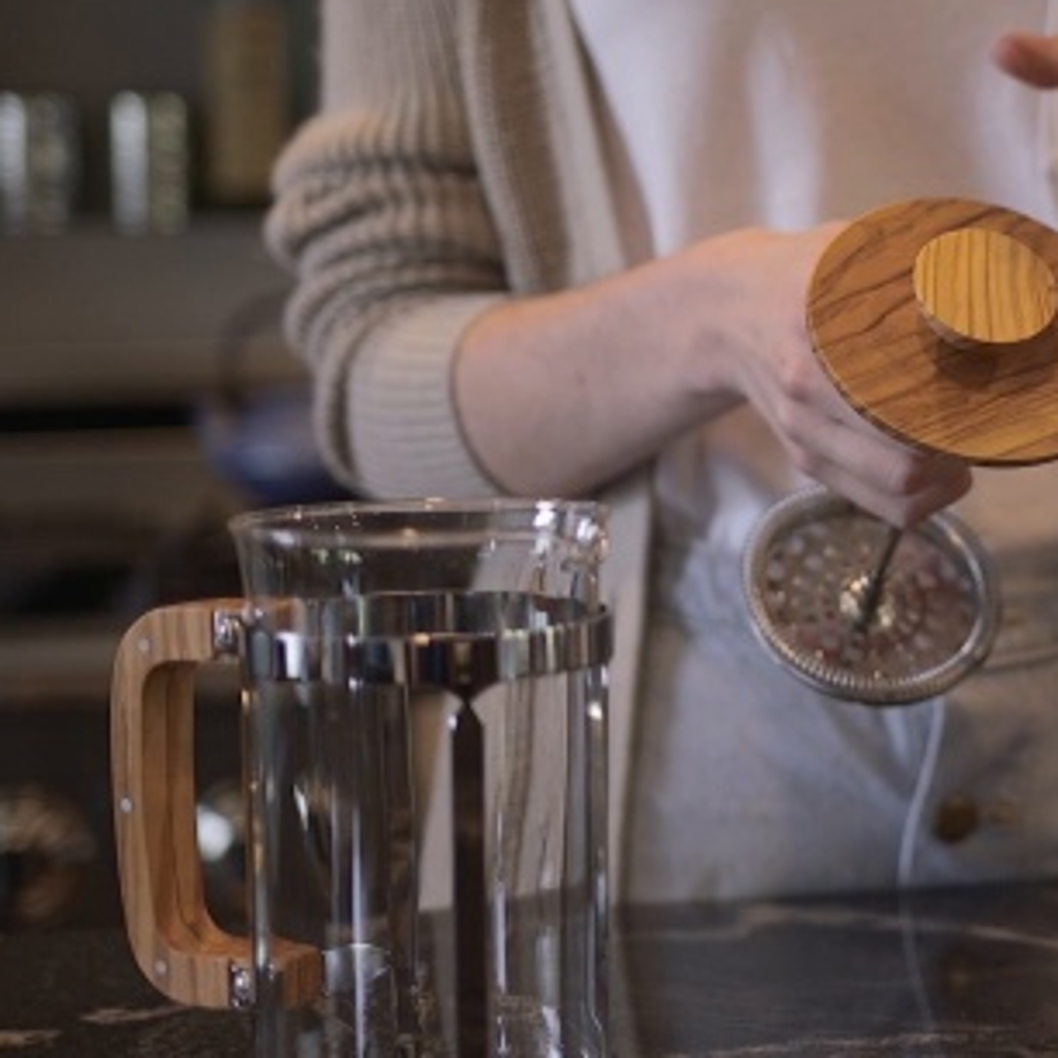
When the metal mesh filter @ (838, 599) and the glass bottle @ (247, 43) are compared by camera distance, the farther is the glass bottle.
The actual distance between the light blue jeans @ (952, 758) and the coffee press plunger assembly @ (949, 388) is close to 0.34 metres.
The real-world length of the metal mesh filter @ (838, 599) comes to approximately 0.10 metres.
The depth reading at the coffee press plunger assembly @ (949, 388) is 1.42 metres.
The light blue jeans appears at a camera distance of 1.74 metres.
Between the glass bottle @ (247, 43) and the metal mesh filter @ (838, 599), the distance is 1.50 metres.
